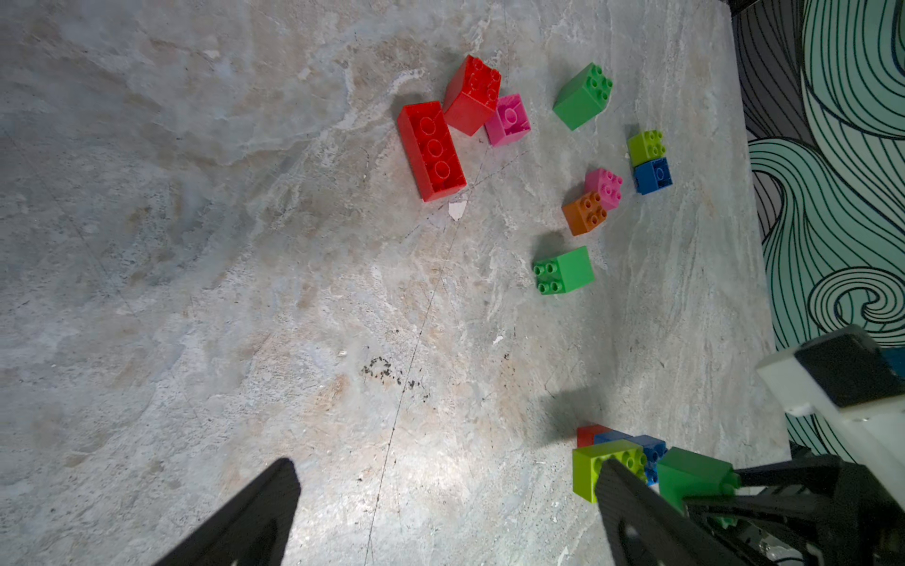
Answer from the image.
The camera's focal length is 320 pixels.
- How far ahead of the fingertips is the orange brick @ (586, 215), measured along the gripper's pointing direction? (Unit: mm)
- 256 millimeters
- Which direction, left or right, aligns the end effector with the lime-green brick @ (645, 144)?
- Right
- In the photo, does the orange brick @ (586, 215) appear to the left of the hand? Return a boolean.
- False
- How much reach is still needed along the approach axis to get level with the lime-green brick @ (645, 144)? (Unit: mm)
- 343 millimeters
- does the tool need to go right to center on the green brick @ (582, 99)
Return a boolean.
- True
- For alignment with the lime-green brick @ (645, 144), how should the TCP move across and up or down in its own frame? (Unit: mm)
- Right 236 millimeters, up 62 millimeters
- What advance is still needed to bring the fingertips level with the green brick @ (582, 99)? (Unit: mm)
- 298 millimeters
